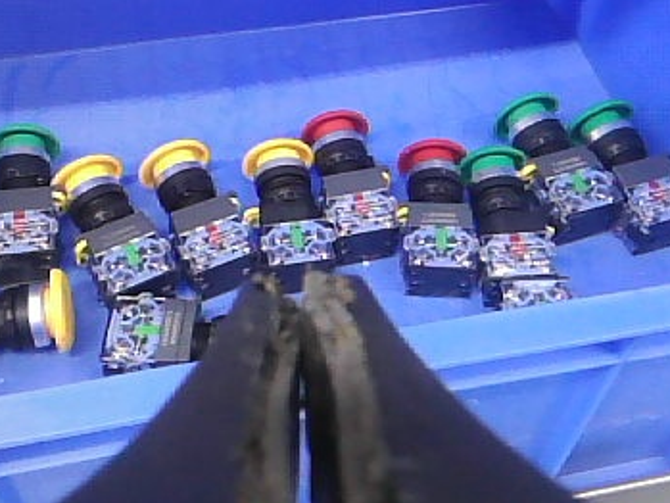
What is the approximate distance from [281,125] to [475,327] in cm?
27.7

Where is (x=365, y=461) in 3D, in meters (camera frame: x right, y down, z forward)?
(0.002, 0.017, 0.081)

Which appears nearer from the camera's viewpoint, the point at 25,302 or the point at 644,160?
the point at 25,302

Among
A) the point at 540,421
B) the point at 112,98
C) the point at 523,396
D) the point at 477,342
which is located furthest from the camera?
the point at 112,98

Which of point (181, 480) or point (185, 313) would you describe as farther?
point (185, 313)

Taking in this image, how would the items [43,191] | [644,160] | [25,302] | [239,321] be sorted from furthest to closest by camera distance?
[644,160] → [43,191] → [25,302] → [239,321]

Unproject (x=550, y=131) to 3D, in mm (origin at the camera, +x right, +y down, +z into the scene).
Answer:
(114, -64, 503)

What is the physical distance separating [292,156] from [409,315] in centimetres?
10.1

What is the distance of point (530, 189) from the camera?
0.496 meters

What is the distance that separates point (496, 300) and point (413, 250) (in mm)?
46

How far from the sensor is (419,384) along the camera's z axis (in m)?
0.092

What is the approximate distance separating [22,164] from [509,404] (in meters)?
0.273

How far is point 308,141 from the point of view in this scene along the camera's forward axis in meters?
0.507

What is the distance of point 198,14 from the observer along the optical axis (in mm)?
554

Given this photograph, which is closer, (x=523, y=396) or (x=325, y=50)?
(x=523, y=396)

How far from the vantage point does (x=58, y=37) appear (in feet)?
1.789

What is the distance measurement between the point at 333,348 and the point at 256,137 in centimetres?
43.7

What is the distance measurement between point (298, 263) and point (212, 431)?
0.373m

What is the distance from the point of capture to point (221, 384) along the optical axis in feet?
0.307

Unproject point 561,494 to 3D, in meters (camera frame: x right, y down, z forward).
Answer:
(0.017, 0.018, 0.074)

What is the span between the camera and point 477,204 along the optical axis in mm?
484

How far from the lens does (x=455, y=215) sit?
471mm

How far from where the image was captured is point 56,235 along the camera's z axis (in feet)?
1.495
